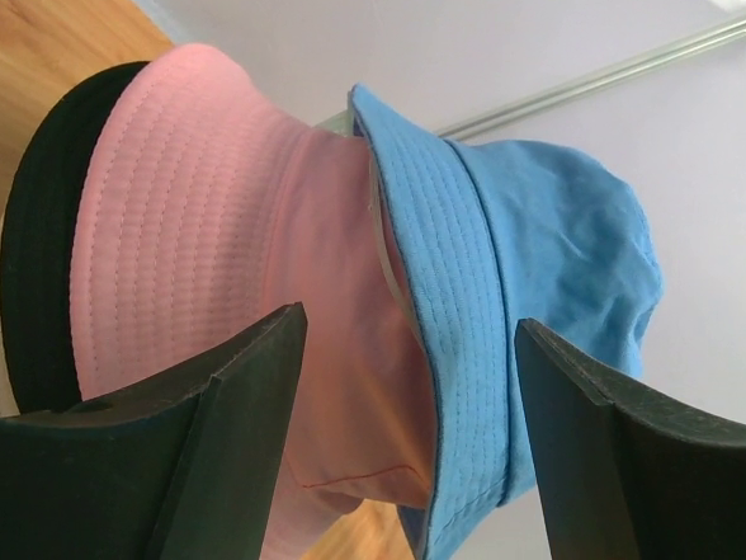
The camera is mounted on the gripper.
Prompt: For a person standing where the camera is and facing the same way, which hand, right or left, is nearer to the blue hat at column 514, row 230?
Response: right

Prompt: Suppose the image is mirrored across its vertical midline. Is the black brim at column 52, row 172 then right or left of centre?
Response: right

Prompt: If I'm looking into the lens and want the black brim at column 52, row 172 moved next to the blue hat at column 514, row 230, do I move it to my left or right?
Response: left

